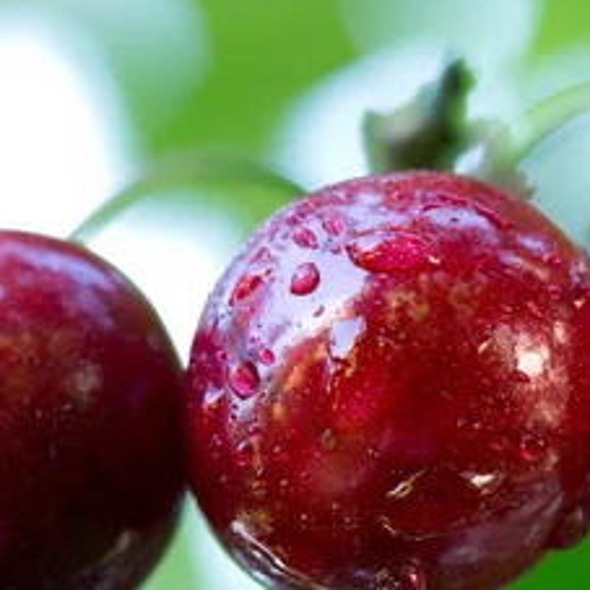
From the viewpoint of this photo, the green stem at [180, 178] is 5.4 in away.
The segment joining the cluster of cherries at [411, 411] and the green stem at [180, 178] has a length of 1.4 in.
